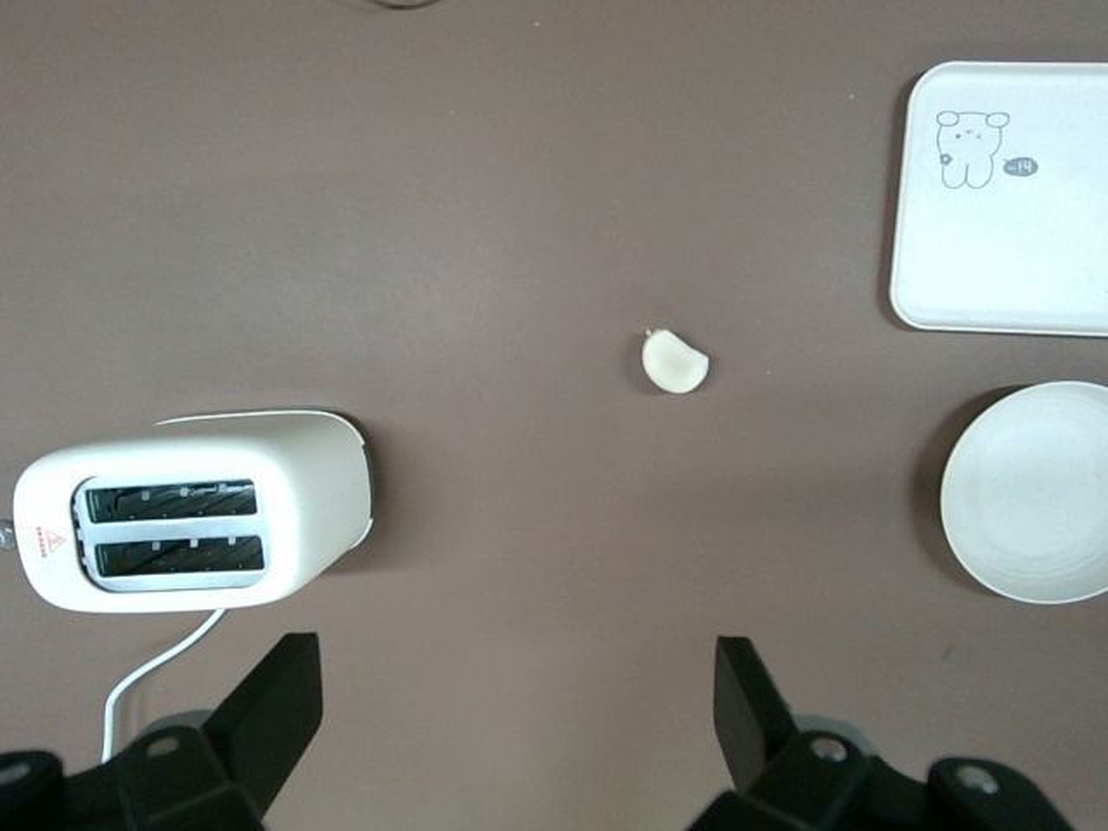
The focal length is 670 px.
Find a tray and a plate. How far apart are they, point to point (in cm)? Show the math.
Tray: pixel (1001, 212), depth ≈ 57.2 cm
Plate: pixel (1025, 480), depth ≈ 59.9 cm
Offset across the image ≈ 23.7 cm
Depth offset = 59.9 − 57.2 = 2.7 cm
Distance = √(offset across the image² + depth offset²) = √(23.7² + 2.7²) = 23.9 cm
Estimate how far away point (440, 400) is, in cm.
62.1
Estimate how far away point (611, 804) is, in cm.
66.5
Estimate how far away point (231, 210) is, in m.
0.607
